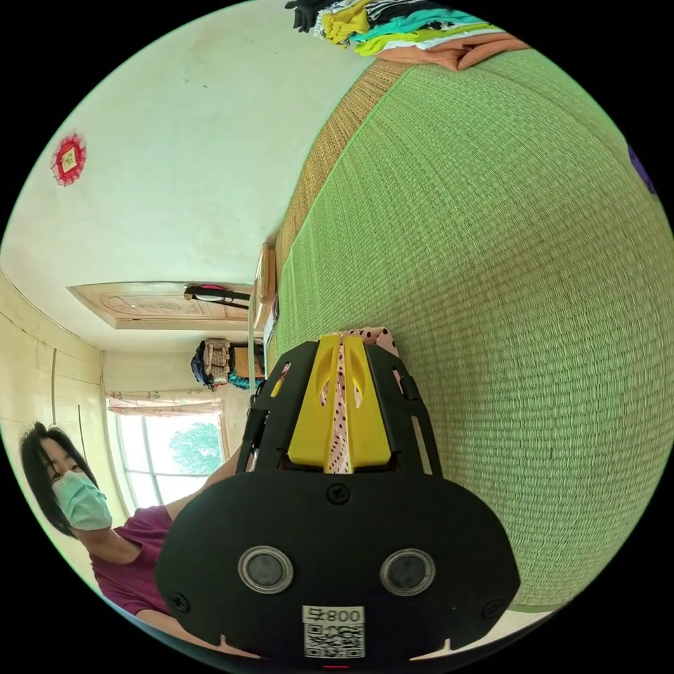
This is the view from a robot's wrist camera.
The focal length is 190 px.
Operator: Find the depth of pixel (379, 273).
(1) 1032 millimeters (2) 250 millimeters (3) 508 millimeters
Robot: (2) 250 millimeters
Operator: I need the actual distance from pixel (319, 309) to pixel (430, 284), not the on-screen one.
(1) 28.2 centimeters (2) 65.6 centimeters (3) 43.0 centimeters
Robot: (1) 28.2 centimeters
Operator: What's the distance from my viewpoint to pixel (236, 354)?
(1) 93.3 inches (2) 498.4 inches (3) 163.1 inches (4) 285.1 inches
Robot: (1) 93.3 inches
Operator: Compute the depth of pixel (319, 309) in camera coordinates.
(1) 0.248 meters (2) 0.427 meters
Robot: (2) 0.427 meters
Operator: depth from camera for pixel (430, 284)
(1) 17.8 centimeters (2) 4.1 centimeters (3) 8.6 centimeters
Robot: (1) 17.8 centimeters
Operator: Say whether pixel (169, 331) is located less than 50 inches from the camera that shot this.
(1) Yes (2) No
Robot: (2) No
